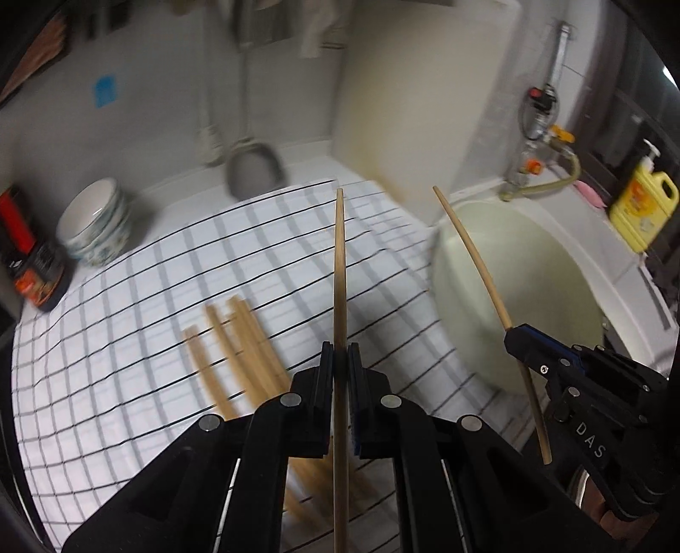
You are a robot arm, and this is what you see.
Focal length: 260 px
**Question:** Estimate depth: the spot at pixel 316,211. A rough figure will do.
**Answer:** 37 centimeters

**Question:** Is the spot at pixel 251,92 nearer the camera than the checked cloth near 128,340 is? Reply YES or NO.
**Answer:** NO

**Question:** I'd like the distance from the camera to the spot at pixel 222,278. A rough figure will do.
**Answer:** 29 centimeters

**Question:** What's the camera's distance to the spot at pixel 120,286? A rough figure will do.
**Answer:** 25 centimeters

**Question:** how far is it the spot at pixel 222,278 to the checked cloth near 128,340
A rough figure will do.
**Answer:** 14 centimeters

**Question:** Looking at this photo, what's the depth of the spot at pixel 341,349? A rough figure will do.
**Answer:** 13 centimeters

